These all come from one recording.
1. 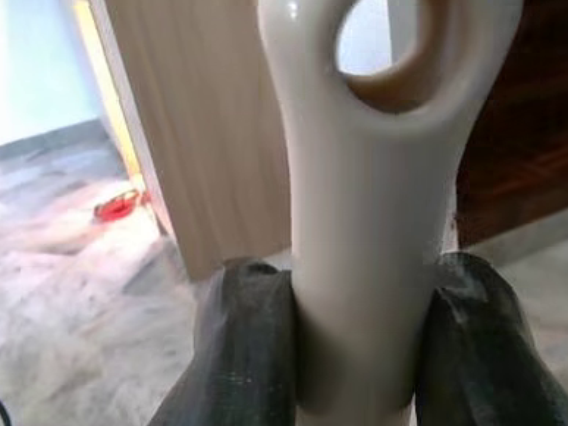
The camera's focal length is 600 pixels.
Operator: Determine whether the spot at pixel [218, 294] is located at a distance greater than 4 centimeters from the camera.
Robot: Yes.
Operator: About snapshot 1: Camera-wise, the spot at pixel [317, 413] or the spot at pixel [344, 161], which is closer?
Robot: The closer one is the spot at pixel [344, 161].
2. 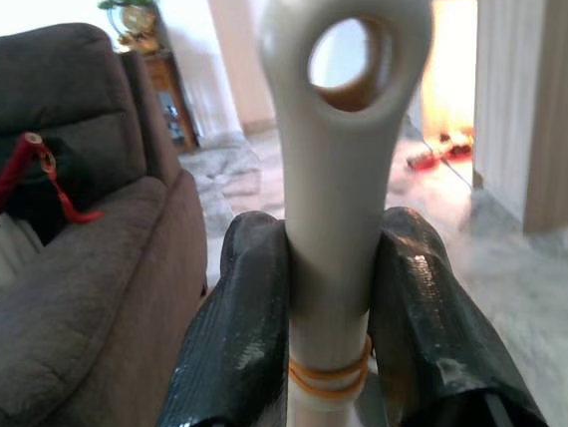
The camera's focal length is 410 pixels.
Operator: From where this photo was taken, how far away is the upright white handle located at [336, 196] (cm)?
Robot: About 7.2 centimeters from the camera.
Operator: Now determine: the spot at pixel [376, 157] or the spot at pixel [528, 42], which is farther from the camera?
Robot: It's the spot at pixel [528, 42].
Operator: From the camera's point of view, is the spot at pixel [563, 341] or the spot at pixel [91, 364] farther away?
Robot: The spot at pixel [563, 341].
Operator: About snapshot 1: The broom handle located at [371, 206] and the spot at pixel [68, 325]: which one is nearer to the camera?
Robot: I'd say the broom handle located at [371, 206].
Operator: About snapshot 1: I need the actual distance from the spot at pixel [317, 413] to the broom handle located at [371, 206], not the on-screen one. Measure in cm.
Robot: Just about 3.8 centimeters.
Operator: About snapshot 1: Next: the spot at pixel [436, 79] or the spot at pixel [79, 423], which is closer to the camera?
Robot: Closer: the spot at pixel [436, 79]
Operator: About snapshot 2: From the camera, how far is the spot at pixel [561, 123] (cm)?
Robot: It's roughly 112.1 centimeters from the lens.
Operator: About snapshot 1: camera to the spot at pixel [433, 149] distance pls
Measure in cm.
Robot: 6.6 centimeters or so.
